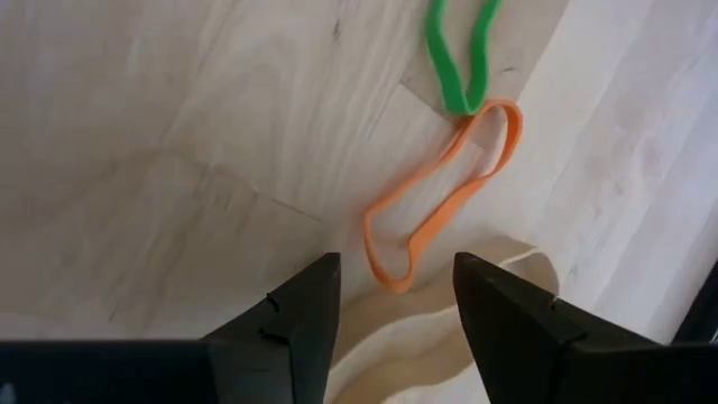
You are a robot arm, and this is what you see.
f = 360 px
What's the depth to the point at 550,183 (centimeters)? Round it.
16 centimeters from the camera.
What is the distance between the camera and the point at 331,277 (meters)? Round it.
It's roughly 0.09 meters from the lens.
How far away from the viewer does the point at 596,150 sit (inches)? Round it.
Its depth is about 7 inches.
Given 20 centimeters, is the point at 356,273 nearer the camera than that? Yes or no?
yes
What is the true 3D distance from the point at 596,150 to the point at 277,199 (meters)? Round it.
About 0.15 meters.
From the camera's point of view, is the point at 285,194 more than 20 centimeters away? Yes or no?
no
